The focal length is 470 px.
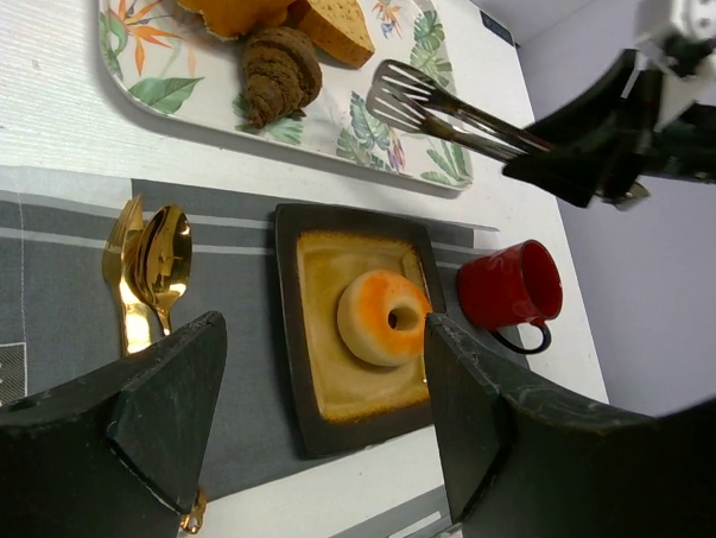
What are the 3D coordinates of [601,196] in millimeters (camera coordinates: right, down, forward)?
(204, -61, 396)

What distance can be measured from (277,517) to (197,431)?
0.25m

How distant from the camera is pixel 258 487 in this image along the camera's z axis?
0.32 metres

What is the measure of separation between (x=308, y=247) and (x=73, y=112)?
7.62 inches

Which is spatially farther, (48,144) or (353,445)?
(353,445)

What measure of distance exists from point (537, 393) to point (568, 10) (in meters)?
0.99

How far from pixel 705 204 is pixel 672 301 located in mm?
154

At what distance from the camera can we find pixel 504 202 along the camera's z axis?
27.08 inches

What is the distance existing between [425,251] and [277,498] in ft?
0.89

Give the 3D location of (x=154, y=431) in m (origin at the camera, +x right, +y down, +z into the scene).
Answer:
(-0.040, 0.032, 0.090)

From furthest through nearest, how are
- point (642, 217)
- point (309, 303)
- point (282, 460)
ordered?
point (642, 217)
point (309, 303)
point (282, 460)

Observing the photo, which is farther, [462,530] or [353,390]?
[353,390]

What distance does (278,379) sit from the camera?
1.143 ft

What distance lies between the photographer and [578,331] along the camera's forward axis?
75.6 cm

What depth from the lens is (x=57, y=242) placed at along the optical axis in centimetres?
26.8

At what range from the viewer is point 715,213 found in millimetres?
717

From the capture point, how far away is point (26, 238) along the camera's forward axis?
0.26 metres

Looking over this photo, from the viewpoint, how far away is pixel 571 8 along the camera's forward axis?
2.836 feet

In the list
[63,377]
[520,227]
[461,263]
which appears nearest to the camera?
[63,377]

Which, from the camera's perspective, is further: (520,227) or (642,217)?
(642,217)

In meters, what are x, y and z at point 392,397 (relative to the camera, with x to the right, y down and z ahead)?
(0.030, 0.113, 0.414)

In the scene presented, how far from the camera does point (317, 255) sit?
1.315ft

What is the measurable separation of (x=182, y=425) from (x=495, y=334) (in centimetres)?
48.6
